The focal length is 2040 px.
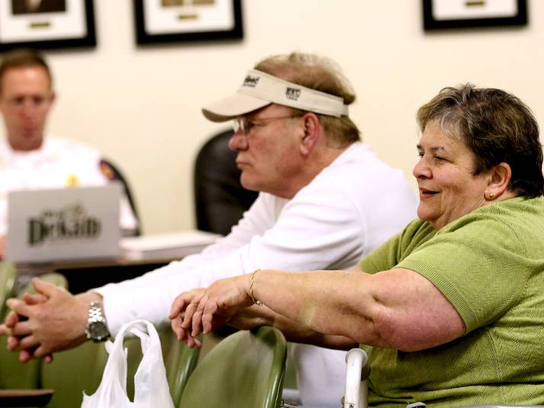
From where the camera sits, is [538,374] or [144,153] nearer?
[538,374]

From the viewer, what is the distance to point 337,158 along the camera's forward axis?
193 inches

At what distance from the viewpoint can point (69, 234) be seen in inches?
284

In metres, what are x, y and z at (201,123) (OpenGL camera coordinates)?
(-0.33, 0.37, -9.42)

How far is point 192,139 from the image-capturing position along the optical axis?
9416mm

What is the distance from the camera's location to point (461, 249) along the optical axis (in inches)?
126

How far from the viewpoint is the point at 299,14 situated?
30.7ft

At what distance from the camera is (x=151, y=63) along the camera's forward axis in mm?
9362

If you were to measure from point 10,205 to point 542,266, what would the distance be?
13.2 feet

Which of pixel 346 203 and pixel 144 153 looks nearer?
pixel 346 203

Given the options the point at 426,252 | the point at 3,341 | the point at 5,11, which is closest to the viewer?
the point at 426,252

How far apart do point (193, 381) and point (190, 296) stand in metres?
0.30

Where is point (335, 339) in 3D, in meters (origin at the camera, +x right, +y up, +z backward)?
(0.13, -0.27, -4.12)

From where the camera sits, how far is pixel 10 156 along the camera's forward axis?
359 inches

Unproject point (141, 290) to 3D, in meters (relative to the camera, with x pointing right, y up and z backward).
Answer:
(-0.29, -0.19, -4.57)

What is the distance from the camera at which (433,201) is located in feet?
11.7

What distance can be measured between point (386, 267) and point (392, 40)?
18.3 feet

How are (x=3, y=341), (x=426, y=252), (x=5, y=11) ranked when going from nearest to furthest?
(x=426, y=252), (x=3, y=341), (x=5, y=11)

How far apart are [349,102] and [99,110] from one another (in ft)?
14.9

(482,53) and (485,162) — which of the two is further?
(482,53)

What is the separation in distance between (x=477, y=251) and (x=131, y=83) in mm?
6264

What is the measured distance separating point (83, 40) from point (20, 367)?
4.10 m

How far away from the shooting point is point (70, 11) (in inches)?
365
